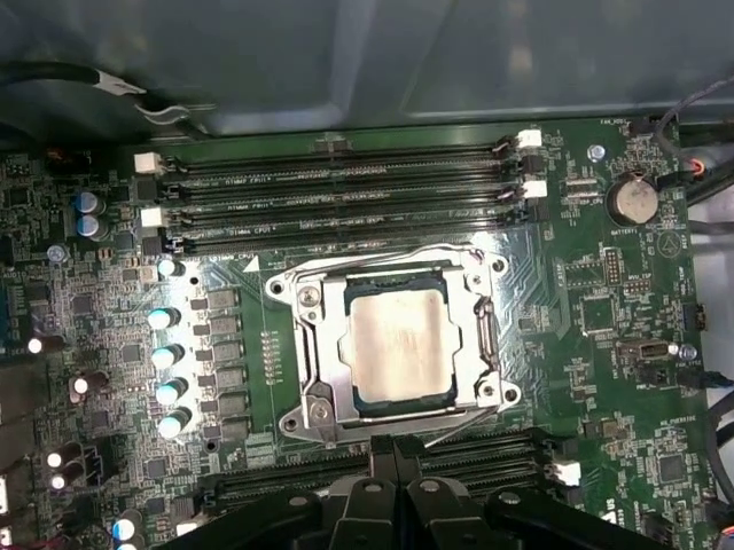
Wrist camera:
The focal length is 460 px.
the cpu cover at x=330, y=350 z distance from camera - 181 mm
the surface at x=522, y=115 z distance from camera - 196 mm
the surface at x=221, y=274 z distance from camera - 182 mm
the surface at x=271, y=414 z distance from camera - 183 mm
